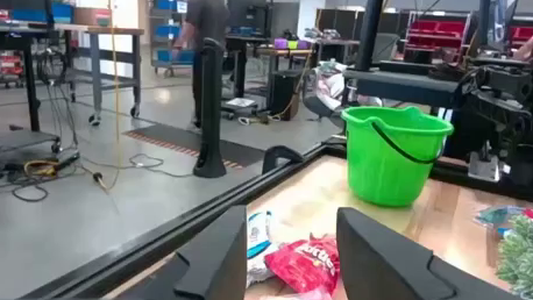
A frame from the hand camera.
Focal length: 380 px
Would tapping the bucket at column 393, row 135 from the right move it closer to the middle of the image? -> Yes.
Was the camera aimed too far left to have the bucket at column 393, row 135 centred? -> Yes.
